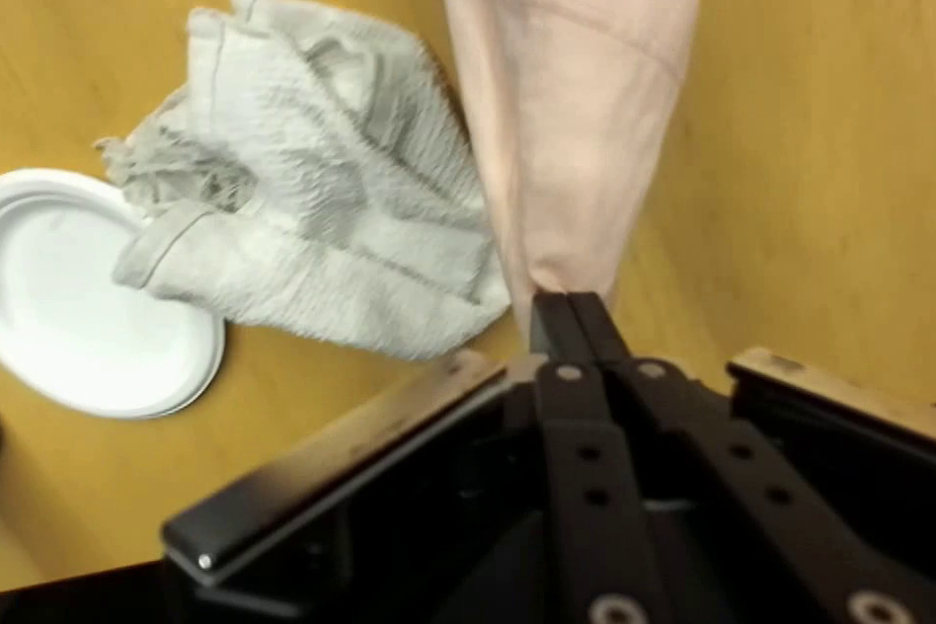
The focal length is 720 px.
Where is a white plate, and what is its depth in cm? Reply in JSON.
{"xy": [68, 308], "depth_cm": 45.2}
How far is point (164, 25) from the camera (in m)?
0.369
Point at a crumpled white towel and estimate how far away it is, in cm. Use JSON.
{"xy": [320, 189], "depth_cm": 33.8}
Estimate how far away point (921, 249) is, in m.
0.352
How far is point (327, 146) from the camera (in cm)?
32.6
